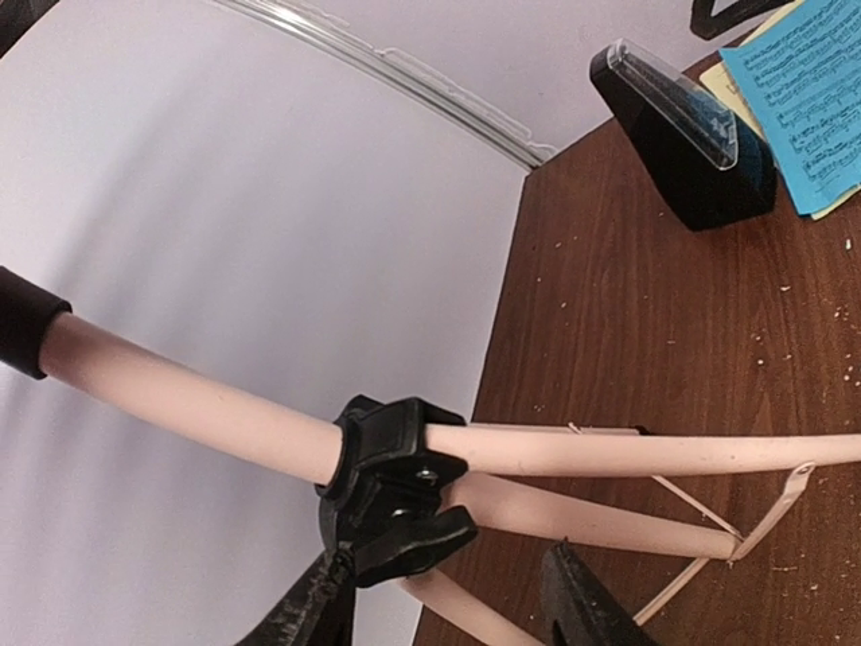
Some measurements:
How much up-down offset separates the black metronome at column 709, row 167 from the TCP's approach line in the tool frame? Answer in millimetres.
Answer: Up 82 millimeters
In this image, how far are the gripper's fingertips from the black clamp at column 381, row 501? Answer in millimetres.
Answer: ~38 millimeters
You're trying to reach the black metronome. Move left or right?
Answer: Right
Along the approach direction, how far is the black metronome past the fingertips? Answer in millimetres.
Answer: ~301 millimeters
